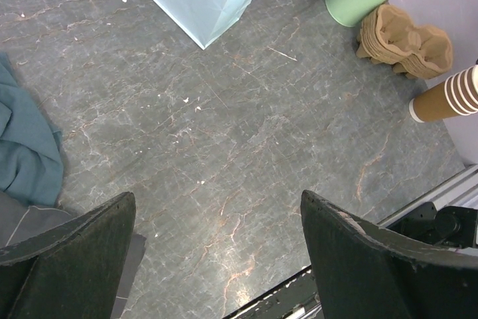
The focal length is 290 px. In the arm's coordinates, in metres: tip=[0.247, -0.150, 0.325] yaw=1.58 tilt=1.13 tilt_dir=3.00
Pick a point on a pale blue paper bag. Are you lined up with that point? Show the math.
Pale blue paper bag: at (204, 16)
Going straight down, the gripper lands at: (156, 217)
Gap right in the picture ≈ 0.055 m
Gap up in the picture ≈ 0.313 m
Picture right, in the arm's axes = (cos(yaw), sin(yaw)) = (cos(1.58), sin(1.58)) = (-0.009, 1.000)
Picture up, in the arm's axes = (-sin(yaw), cos(yaw)) = (-1.000, -0.009)
Move = gap right · picture right + gap up · picture up = 0.055 · (-0.009, 1.000) + 0.313 · (-1.000, -0.009) = (-0.313, 0.052) m
New position = tip + move = (0.247, -0.150) + (-0.313, 0.052) = (-0.066, -0.098) m
Distance to move = √((-0.313)² + 0.052²) = 0.317 m
Lined up (within 0.02 m)? 0.317 ≥ 0.02, so no
